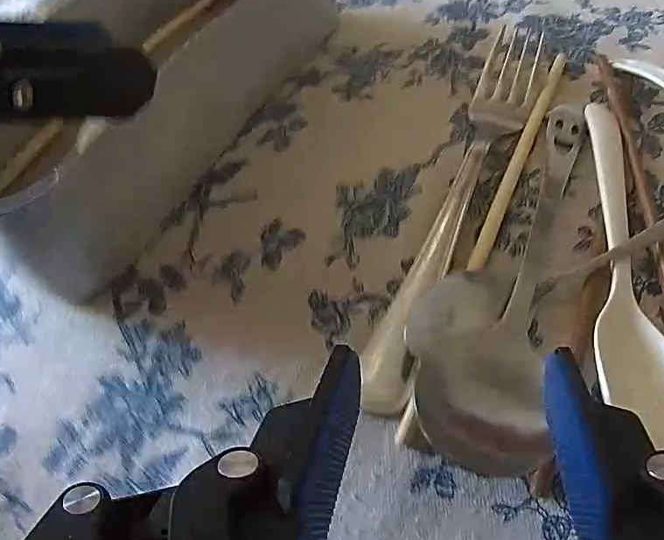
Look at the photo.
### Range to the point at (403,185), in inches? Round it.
8 in

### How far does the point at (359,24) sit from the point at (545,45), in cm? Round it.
10 cm

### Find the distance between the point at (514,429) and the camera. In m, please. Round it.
0.13 m

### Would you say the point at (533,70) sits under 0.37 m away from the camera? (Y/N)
Y

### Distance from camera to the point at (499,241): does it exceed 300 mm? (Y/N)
N

